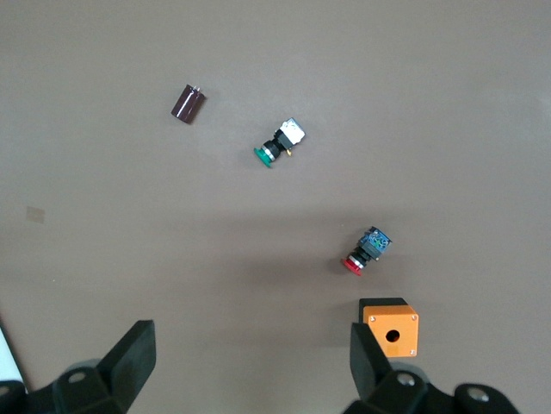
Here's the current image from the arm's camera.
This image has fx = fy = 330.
Input: Find the true width of the purple cylinder. In cm, please. Roughly is fine. Number only.
Output: 3
